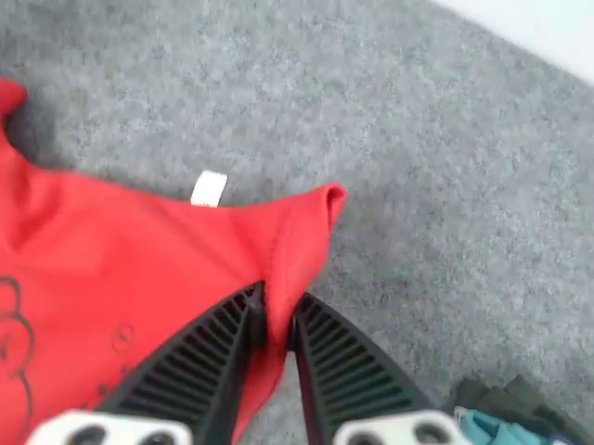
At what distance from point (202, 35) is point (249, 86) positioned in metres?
0.040

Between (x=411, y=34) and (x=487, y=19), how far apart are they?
0.208 feet

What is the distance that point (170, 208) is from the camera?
0.642ft

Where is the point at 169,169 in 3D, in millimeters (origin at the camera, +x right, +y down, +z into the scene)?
(-73, -29, 224)

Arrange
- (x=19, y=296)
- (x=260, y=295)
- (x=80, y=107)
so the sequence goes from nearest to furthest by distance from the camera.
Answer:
(x=260, y=295), (x=19, y=296), (x=80, y=107)

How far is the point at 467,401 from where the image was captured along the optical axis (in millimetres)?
232

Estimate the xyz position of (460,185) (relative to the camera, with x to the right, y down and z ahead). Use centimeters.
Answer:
(9.9, -2.4, 26.8)

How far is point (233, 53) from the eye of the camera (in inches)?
9.75

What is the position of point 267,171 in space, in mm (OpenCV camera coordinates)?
(-22, -29, 237)

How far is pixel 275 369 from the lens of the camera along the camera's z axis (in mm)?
136

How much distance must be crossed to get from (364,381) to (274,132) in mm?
180

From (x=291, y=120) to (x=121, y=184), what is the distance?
10.1 cm

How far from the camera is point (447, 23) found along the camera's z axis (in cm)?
29.4

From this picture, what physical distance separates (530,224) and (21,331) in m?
0.286

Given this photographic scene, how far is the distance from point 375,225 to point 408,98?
90 mm

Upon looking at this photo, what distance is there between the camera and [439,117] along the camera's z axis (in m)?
0.276

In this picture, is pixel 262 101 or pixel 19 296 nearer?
pixel 19 296

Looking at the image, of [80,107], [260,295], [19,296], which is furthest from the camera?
[80,107]

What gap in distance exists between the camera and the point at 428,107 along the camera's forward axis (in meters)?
0.275

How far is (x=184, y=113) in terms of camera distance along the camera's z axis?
0.762ft

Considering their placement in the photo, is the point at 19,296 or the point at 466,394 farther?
the point at 466,394

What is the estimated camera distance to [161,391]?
0.083 meters
